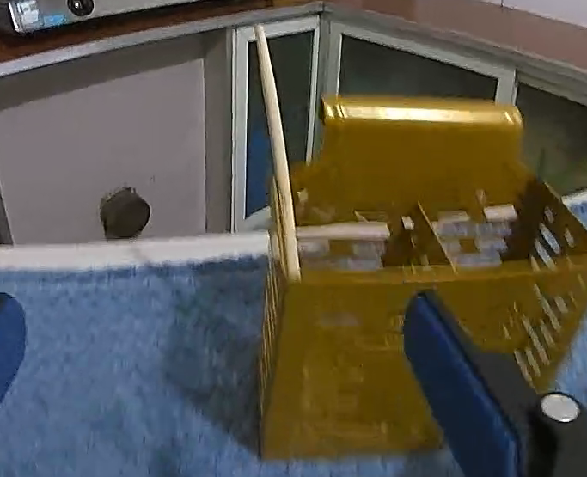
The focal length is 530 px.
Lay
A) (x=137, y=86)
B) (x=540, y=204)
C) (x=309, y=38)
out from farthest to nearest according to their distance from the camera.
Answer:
(x=309, y=38) → (x=137, y=86) → (x=540, y=204)

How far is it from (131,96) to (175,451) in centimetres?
96.9

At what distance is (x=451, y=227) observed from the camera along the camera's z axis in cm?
28.0

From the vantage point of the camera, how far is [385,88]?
130.5cm

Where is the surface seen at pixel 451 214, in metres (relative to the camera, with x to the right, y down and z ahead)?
(0.085, -0.011, 0.275)

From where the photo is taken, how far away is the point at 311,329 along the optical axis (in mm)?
207

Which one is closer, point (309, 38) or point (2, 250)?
point (2, 250)

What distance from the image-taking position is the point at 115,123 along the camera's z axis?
3.562ft

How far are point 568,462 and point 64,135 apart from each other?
1.087m

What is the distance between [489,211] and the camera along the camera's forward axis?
0.277m

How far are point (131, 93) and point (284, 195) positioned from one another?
3.152 feet

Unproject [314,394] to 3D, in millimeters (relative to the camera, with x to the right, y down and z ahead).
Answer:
(11, 69, 231)

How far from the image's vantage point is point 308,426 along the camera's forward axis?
0.246m

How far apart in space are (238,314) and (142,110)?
2.920 feet

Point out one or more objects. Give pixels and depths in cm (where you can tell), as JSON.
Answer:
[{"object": "blue towel", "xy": [83, 368], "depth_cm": 29.9}, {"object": "yellow perforated utensil holder", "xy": [416, 281]}]

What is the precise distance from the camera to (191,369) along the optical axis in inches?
12.21

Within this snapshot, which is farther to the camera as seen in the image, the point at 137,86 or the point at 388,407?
the point at 137,86

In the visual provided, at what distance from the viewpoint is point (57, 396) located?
0.278 metres
